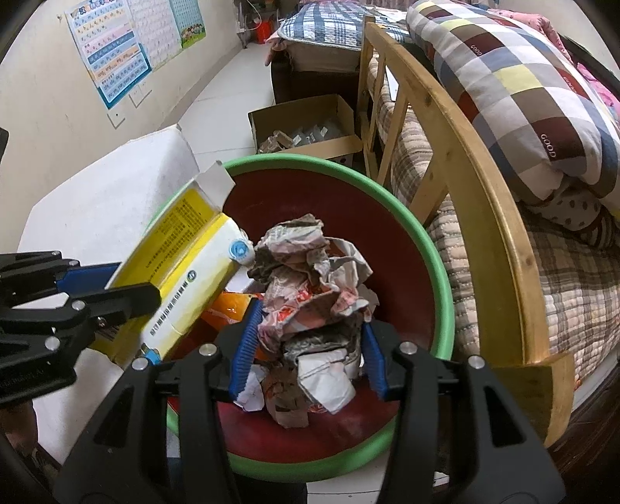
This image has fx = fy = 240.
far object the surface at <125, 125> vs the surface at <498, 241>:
The surface at <125, 125>.
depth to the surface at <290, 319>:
10 cm.
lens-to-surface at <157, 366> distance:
7 cm.
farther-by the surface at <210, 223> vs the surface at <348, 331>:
3 cm.
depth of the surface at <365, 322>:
9 cm.
